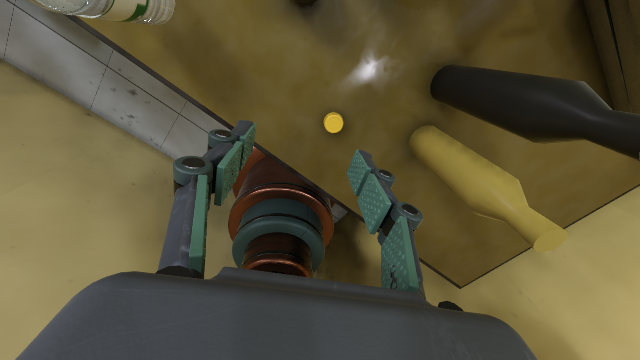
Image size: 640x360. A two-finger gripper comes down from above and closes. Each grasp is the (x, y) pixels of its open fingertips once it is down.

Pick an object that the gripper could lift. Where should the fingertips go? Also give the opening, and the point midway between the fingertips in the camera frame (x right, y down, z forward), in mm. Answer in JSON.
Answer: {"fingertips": [[495, 231], [542, 197]], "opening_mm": 49, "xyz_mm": [191, 34, 220]}

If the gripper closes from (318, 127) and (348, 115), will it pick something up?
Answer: Yes

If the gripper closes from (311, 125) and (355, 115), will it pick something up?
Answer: Yes

